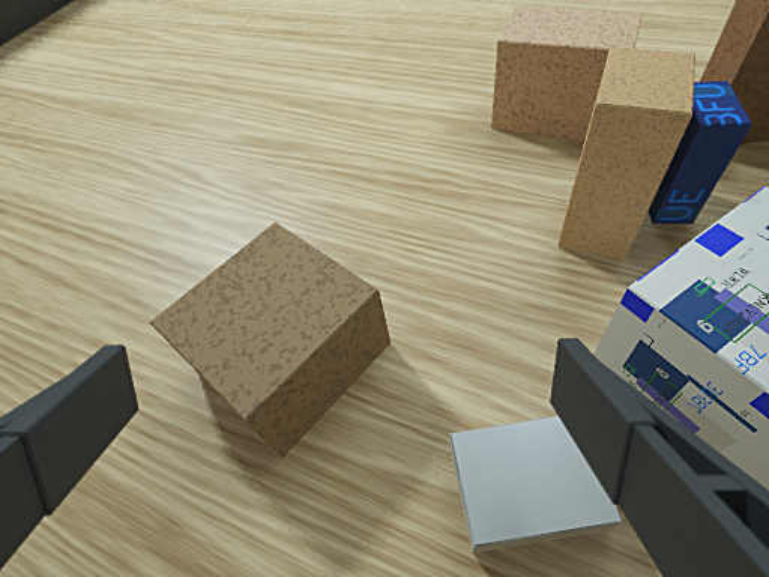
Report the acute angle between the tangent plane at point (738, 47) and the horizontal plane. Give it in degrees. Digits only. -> 90
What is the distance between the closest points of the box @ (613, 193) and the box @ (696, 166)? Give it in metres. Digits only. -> 0.007
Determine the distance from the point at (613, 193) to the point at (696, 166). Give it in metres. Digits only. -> 0.053
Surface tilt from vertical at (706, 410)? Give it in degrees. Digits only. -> 0
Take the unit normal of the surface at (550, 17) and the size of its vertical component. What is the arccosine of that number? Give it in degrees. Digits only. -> 0
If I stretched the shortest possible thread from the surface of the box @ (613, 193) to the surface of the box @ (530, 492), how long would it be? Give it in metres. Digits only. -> 0.112
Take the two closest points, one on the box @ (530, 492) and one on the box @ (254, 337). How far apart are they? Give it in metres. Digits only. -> 0.060
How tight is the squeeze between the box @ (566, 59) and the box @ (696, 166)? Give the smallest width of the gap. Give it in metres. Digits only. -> 0.044
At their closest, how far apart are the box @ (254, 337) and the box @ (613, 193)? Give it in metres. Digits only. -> 0.122
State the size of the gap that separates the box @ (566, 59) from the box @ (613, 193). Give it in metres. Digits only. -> 0.056
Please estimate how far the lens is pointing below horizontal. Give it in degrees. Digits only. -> 53
